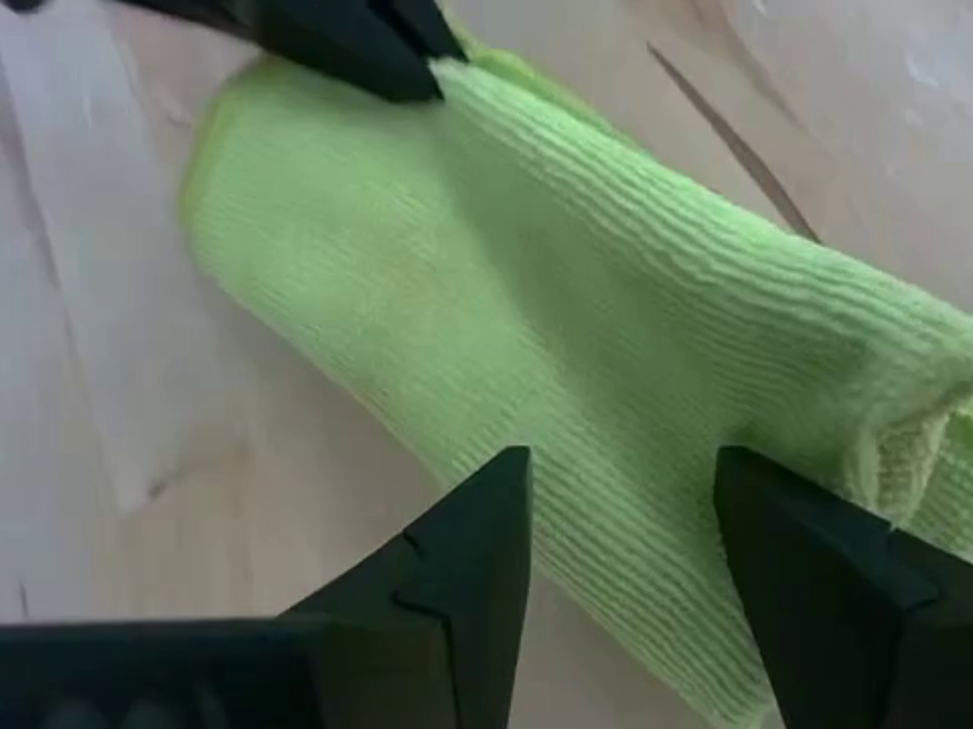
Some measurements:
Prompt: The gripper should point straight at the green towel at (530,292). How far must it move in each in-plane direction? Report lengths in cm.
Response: 1.9 to the left and 2.5 up

